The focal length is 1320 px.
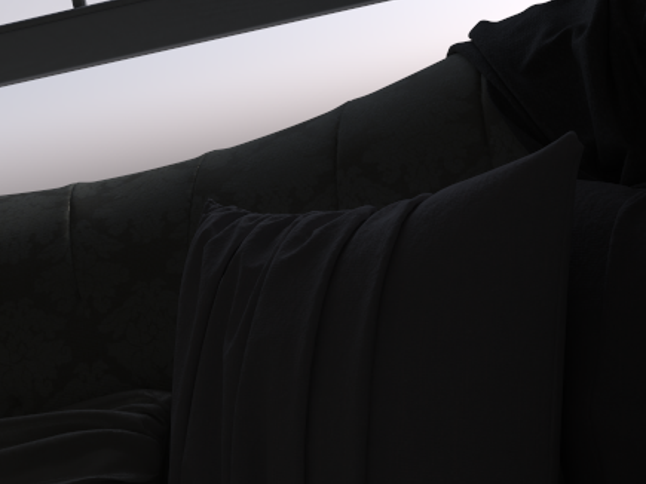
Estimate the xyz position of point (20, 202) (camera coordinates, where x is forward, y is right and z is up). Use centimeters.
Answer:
(189, -43, 6)

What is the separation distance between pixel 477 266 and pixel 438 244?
0.16 feet

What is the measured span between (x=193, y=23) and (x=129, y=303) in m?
0.77

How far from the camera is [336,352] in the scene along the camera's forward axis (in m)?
1.32

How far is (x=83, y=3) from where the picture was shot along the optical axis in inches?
93.4

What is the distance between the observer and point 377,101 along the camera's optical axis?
1789 millimetres

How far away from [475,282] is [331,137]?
1.73 ft

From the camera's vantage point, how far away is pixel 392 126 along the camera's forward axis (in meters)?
1.72

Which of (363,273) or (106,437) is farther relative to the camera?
(106,437)

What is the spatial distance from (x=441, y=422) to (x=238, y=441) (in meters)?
0.23

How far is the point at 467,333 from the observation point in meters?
1.28

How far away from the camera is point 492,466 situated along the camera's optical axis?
4.12 feet

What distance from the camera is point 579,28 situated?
161cm

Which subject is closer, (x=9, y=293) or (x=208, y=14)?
(x=9, y=293)

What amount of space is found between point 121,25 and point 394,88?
0.73 meters

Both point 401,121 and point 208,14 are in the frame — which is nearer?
point 401,121

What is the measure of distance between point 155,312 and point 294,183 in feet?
0.81

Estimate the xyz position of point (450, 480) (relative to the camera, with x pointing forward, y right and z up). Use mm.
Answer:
(1250, 121, -225)

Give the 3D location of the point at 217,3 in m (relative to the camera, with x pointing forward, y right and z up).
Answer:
(2.32, -0.19, 0.42)

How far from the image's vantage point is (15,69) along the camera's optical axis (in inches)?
93.6

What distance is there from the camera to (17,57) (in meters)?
2.38

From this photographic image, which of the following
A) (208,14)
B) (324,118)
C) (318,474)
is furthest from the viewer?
(208,14)

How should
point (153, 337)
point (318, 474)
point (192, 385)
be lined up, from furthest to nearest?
1. point (153, 337)
2. point (192, 385)
3. point (318, 474)
